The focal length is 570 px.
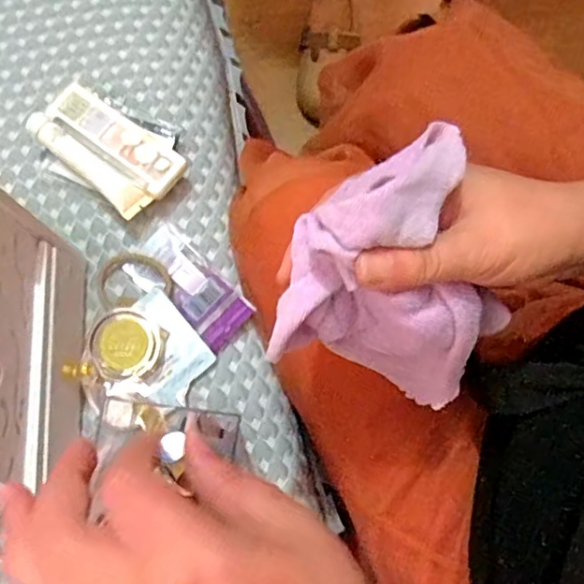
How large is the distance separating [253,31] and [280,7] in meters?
0.066

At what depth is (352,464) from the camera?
39.5 centimetres

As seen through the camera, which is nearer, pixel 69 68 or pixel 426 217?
pixel 426 217

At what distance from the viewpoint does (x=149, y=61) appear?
1.535 ft

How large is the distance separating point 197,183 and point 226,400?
16.8cm

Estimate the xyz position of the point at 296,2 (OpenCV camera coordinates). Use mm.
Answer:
(8, -532, 1039)

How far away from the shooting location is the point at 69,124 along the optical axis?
1.413 feet

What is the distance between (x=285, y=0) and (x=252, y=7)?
0.209ft

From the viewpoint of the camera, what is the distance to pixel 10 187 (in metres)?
0.448

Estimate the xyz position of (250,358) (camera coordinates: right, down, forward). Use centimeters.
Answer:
(-3.1, 4.9, 41.8)

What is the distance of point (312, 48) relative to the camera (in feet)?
3.168

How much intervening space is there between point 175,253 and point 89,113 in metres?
0.128

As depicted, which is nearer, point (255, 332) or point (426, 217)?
point (426, 217)

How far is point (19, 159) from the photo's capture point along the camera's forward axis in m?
0.451

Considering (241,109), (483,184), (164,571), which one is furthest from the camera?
(241,109)

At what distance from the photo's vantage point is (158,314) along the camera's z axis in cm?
40.6

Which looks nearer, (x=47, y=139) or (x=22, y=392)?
(x=22, y=392)

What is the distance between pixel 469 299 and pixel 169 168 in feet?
0.821

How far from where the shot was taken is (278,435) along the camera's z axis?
410 mm

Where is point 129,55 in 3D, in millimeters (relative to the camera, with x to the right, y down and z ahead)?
(-134, -195, 468)

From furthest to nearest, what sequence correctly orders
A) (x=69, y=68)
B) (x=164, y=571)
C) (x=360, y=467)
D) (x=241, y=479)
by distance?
(x=69, y=68) → (x=360, y=467) → (x=241, y=479) → (x=164, y=571)

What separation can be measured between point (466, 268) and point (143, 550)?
16.8cm

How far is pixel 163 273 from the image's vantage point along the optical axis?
1.371ft
